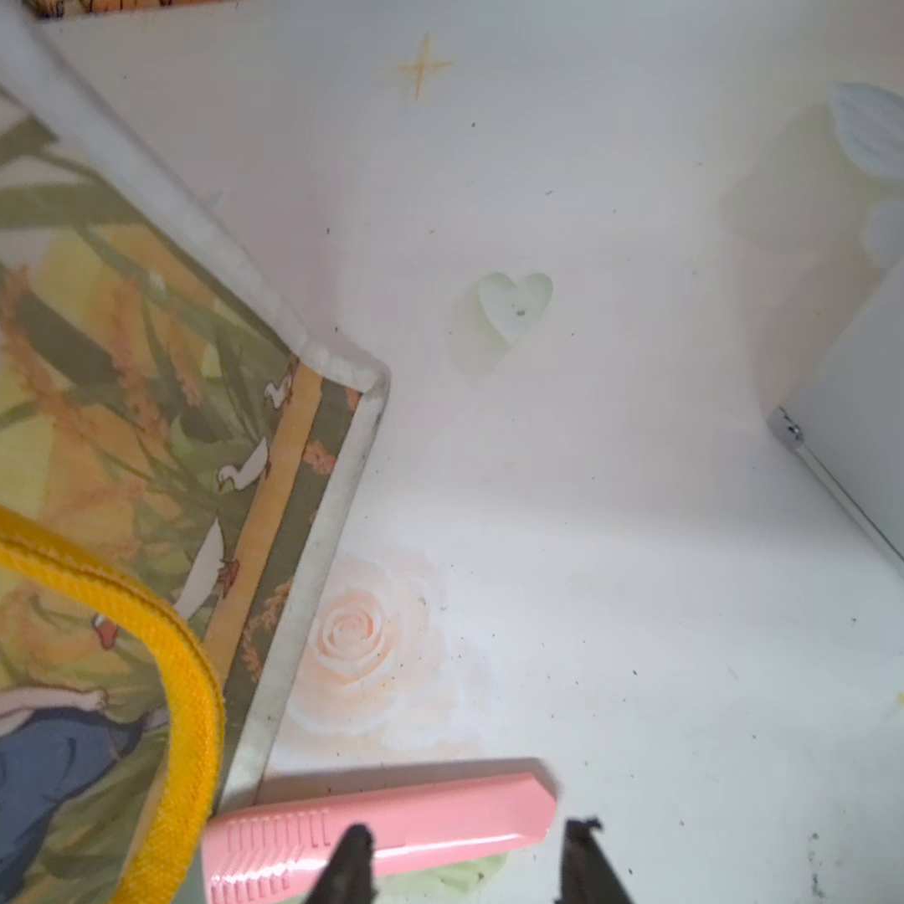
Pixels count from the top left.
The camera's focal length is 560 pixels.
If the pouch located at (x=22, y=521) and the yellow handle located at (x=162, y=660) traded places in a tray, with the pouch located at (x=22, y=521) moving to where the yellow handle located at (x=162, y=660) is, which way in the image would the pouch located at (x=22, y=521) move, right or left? Right.
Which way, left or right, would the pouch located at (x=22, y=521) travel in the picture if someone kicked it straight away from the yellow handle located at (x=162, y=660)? Left.
